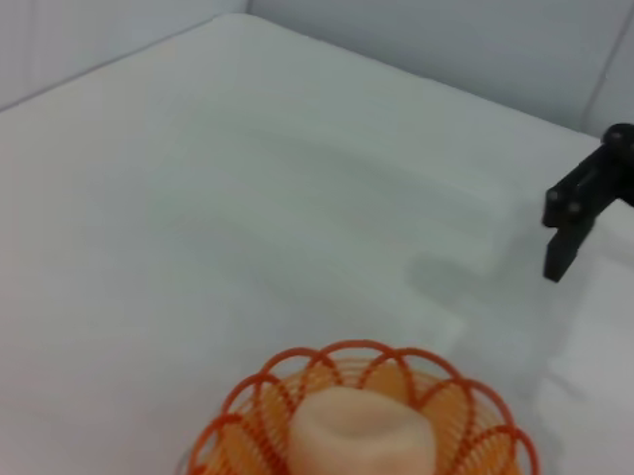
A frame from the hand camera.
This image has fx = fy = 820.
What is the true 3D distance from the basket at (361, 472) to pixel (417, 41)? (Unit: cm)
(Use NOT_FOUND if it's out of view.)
My estimate is 64.4 centimetres.
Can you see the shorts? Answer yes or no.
No
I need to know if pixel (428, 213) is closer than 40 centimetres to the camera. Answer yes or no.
No
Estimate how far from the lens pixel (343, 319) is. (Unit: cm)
About 48.1 centimetres.
